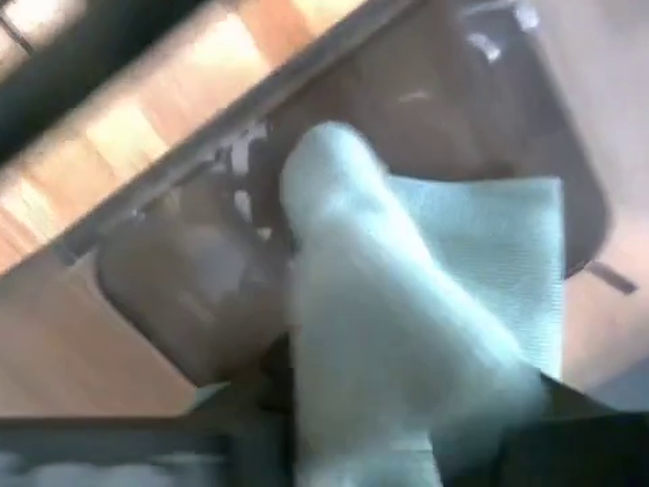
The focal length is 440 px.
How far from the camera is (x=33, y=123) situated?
14.0 centimetres

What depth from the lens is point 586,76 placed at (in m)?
0.15

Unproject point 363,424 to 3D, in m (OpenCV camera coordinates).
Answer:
(0.007, 0.033, 0.079)

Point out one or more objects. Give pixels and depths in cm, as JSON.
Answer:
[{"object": "cloth", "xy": [413, 290], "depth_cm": 8.9}]

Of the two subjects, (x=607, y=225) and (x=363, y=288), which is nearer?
(x=363, y=288)

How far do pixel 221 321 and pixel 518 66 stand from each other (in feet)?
0.46

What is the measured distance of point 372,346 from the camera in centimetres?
8.5

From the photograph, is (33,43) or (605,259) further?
(605,259)

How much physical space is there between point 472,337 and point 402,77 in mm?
95

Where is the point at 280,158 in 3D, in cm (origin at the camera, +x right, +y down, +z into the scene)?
(-1.5, -2.9, 15.0)

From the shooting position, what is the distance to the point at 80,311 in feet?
0.55

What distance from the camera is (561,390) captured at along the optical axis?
63 mm

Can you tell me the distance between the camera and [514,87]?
14.6 cm

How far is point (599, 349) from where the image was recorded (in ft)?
0.62

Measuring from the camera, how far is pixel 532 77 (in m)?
0.14

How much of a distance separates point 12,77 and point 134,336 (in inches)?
3.81

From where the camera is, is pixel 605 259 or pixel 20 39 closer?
pixel 20 39

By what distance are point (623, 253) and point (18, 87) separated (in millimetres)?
223
